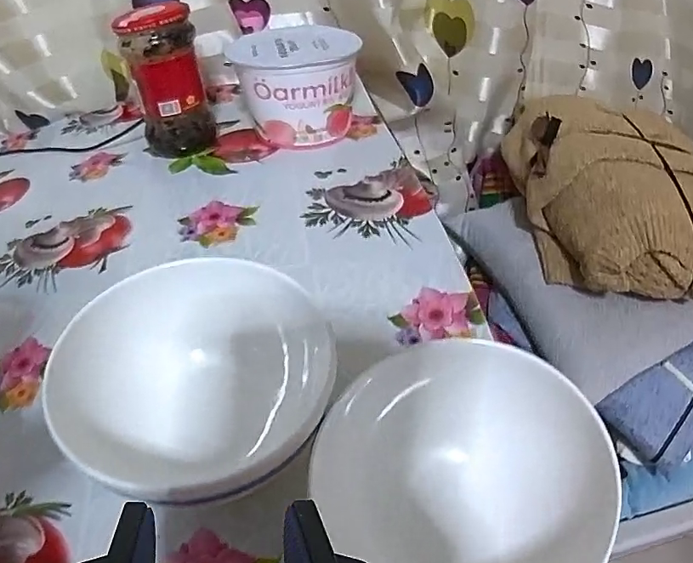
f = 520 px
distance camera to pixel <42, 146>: 50.1 cm
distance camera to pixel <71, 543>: 19.0 cm
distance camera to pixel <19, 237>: 36.9 cm
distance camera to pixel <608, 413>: 51.6 cm
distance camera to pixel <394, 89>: 51.7 cm
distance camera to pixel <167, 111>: 41.0 cm
